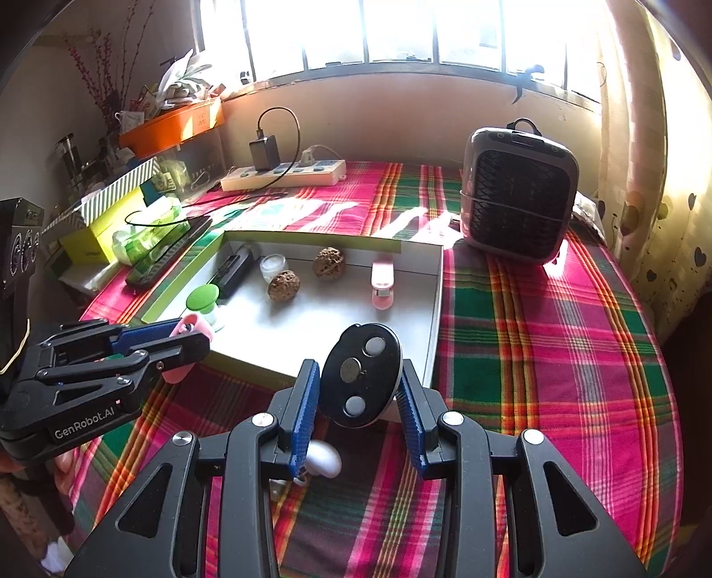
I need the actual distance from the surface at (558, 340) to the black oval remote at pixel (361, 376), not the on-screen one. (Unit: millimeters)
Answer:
188 millimetres
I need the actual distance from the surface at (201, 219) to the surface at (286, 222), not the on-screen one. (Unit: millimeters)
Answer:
162 millimetres
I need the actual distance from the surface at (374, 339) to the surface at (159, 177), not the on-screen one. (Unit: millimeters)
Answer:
684 millimetres
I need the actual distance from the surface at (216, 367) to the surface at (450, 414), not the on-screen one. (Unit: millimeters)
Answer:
174 millimetres
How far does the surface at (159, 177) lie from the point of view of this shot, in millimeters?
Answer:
491 millimetres
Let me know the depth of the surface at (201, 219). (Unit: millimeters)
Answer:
381 millimetres
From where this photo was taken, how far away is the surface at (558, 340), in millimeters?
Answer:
183 millimetres
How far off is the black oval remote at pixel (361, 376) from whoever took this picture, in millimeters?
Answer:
104 millimetres
